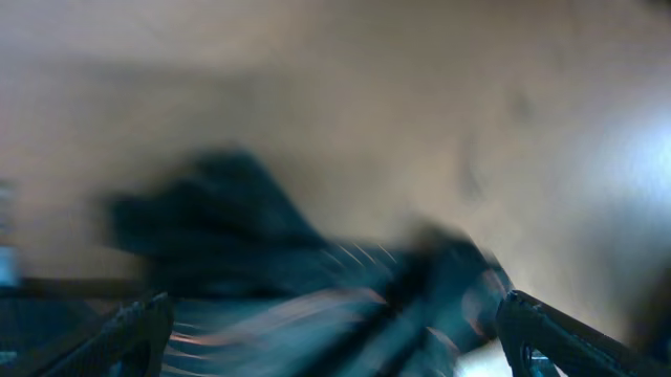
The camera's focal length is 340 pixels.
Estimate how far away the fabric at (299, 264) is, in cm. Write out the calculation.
Real size: about 25.7 cm
Opposite edges: (150, 264), (496, 264)
Apparent size = 496 - 150 = 346 px
Distance = focal length * real size / apparent size = 340 * 25.7 / 346 = 25.3 cm
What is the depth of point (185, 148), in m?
0.268
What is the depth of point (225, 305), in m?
0.238
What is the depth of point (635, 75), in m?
0.330
